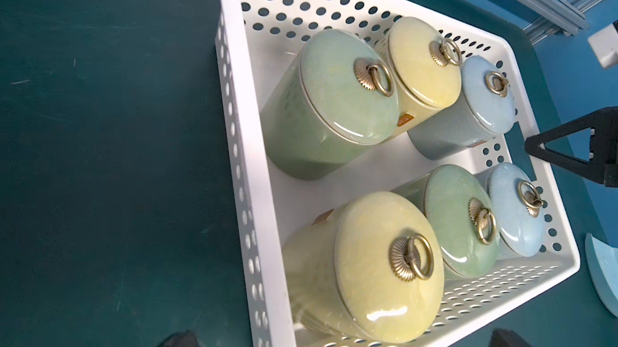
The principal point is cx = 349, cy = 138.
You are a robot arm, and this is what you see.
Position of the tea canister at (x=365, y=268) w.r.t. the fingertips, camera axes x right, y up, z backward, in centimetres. (0.9, 0.3, -5.4)
